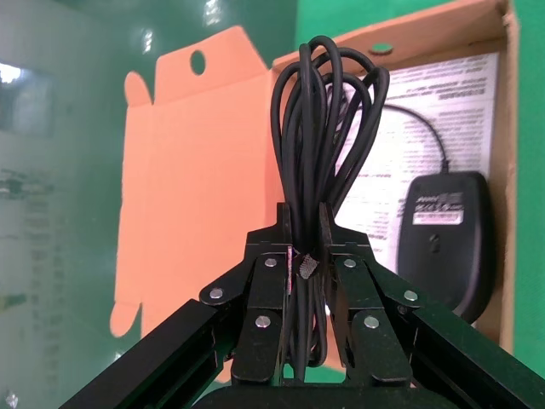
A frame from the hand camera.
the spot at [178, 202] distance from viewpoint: 16 inches
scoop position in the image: not in the image
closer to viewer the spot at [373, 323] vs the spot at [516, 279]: the spot at [373, 323]
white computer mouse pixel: not found
